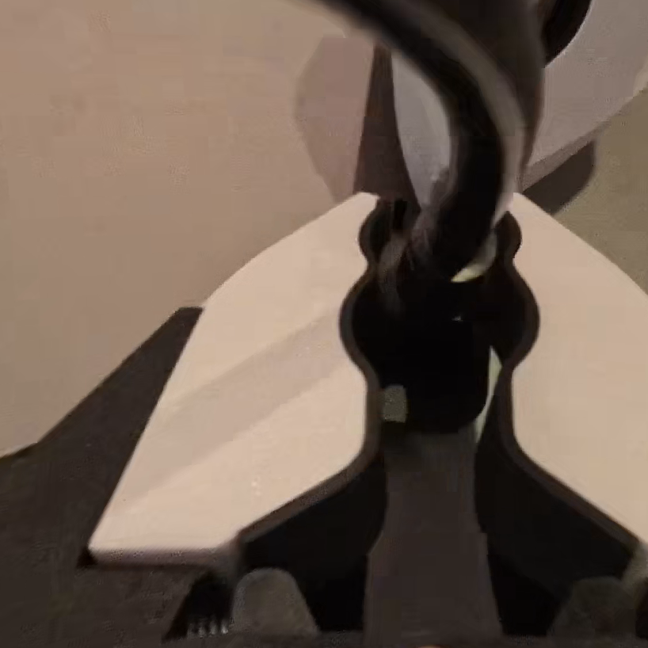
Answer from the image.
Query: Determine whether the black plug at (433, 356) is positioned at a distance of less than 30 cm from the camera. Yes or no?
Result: Yes.
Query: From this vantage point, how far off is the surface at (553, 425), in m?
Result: 0.075 m.
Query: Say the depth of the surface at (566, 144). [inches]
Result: 5.3 in.
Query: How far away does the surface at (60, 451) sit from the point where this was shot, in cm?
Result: 8.1 cm.
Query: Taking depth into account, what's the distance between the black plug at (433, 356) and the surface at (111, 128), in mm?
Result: 112 mm.
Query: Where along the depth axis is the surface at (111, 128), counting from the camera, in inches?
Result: 7.4 in.
